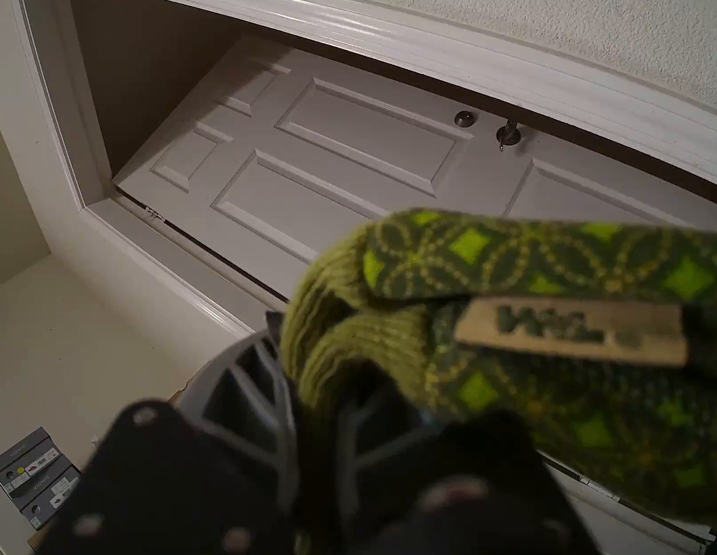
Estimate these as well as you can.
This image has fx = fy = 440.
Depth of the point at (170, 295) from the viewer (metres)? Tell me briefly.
The camera is 1.32 m from the point at (170, 295).
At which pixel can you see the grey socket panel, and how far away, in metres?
I can't answer that: there isn't a grey socket panel in the photo.
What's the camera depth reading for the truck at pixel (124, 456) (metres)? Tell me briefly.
I can't find the truck in this picture.
